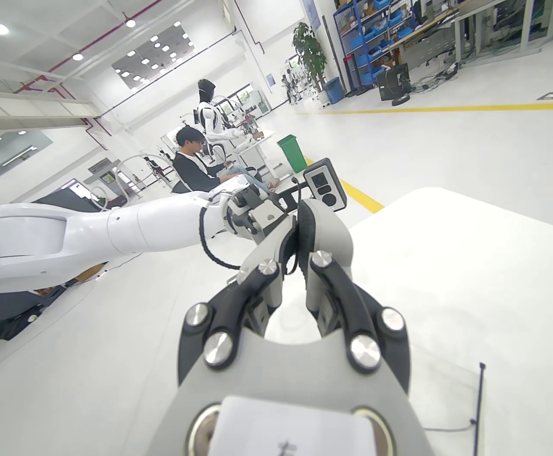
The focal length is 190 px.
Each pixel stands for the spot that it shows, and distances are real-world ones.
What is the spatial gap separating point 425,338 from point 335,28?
528.0 cm

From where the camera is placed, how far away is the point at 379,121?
2762 millimetres

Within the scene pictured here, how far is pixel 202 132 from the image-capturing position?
2371 millimetres

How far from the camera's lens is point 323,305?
0.08m

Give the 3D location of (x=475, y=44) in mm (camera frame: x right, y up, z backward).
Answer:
(2683, 2479, -2809)

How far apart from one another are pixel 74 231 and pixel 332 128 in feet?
12.13

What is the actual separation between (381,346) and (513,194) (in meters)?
1.58

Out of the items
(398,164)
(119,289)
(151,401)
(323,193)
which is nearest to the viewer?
(323,193)

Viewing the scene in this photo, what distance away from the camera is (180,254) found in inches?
98.84

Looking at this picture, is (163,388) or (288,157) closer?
(163,388)

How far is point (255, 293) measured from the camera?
7.4 centimetres

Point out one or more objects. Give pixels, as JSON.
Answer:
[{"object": "zip tie", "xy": [479, 394]}]

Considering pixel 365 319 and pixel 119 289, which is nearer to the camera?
pixel 365 319

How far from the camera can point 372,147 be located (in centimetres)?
226.6

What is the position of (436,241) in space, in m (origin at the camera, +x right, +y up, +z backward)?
(0.274, -0.054, -0.365)

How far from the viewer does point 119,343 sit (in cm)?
170.4

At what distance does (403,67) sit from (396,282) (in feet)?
12.16

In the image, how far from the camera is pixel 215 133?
2.38 metres
